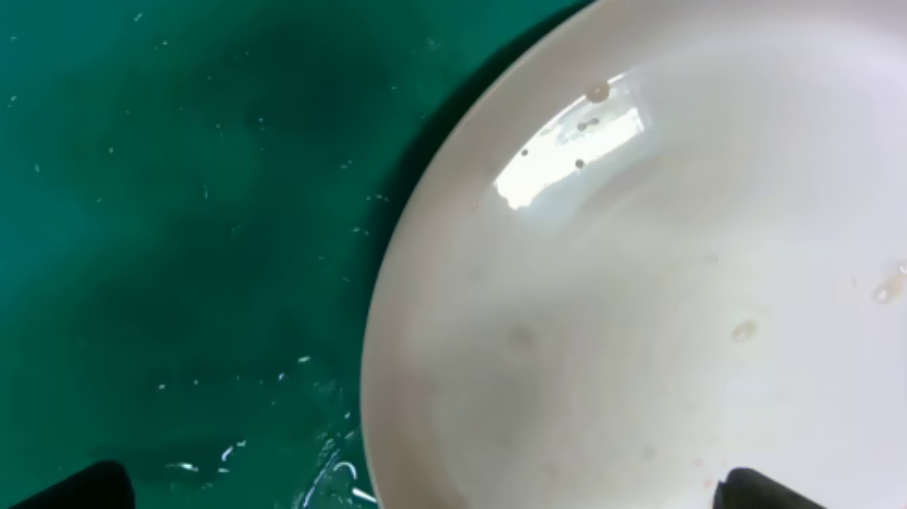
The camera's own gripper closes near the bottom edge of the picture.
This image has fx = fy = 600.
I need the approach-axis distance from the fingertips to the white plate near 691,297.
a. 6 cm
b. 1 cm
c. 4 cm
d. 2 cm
a
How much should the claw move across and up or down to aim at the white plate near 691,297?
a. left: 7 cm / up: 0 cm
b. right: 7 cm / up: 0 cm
b
